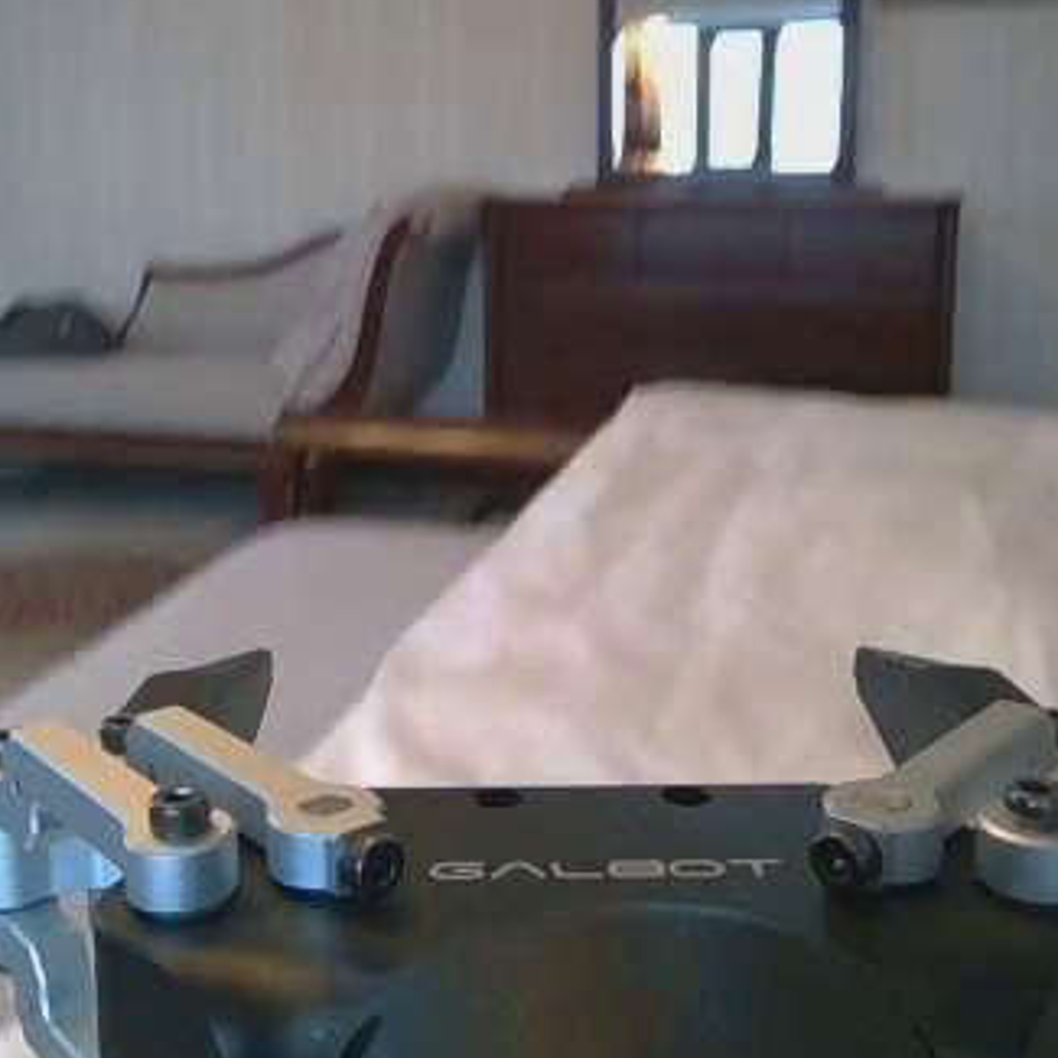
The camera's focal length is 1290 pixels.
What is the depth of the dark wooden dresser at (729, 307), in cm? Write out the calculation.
Actual size ≈ 108.1 cm
Opposite edges: (486, 307), (952, 307)
Size in the image = 952 - 486 = 466 px
Depth = focal length × actual size / size in the image = 1290 × 108.1 / 466 = 299.2 cm
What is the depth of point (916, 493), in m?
1.140
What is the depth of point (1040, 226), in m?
3.224
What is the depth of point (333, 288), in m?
3.172
